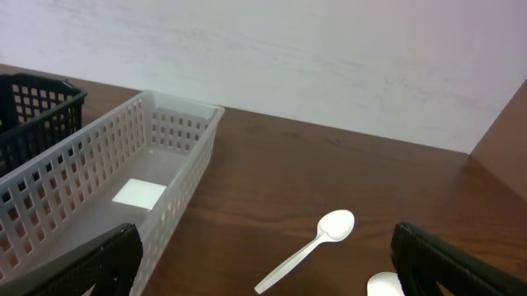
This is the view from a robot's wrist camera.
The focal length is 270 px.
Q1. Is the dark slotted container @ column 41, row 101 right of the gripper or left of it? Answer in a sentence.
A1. The side of the gripper that the dark slotted container @ column 41, row 101 is on is the left.

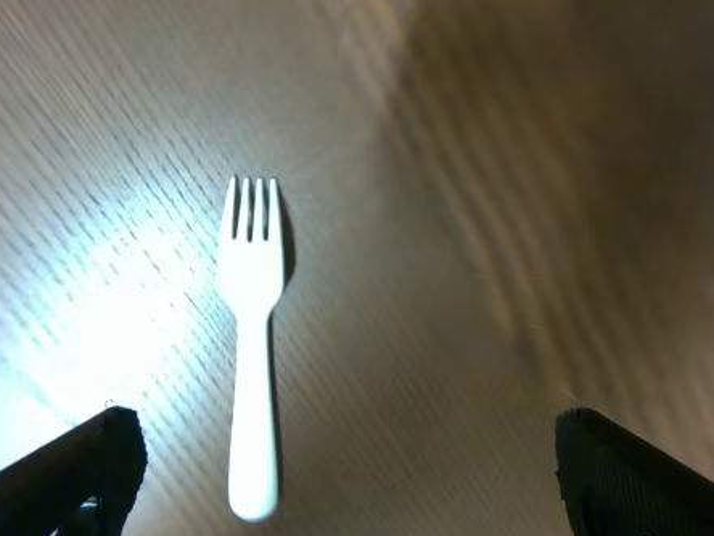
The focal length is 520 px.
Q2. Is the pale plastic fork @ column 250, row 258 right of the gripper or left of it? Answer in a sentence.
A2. The side of the gripper that the pale plastic fork @ column 250, row 258 is on is the left.

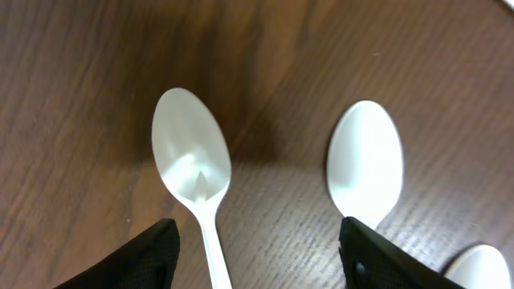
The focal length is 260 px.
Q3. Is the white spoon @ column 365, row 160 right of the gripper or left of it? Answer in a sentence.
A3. The side of the gripper that the white spoon @ column 365, row 160 is on is the right.

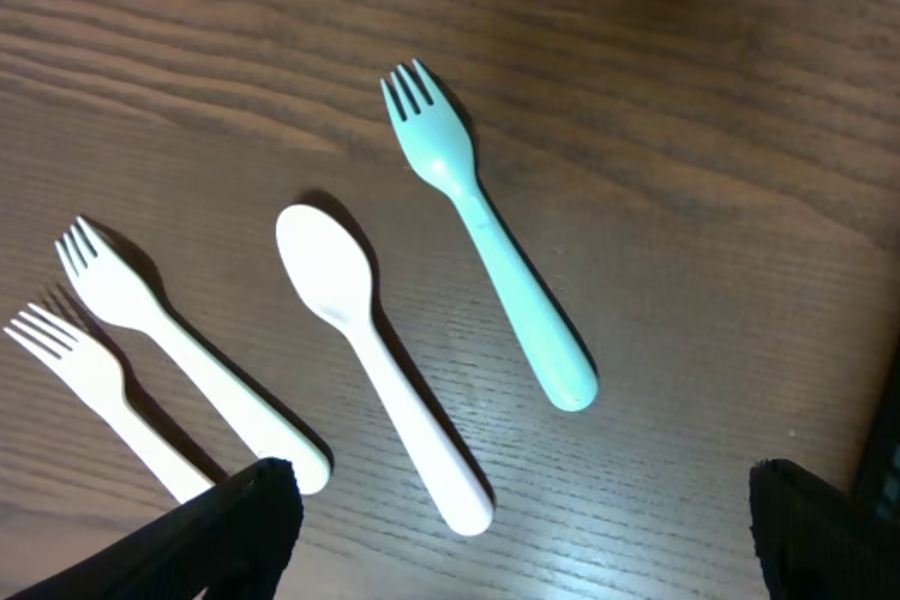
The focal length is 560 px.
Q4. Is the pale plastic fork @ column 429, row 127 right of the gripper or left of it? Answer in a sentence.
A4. The side of the gripper that the pale plastic fork @ column 429, row 127 is on is the left.

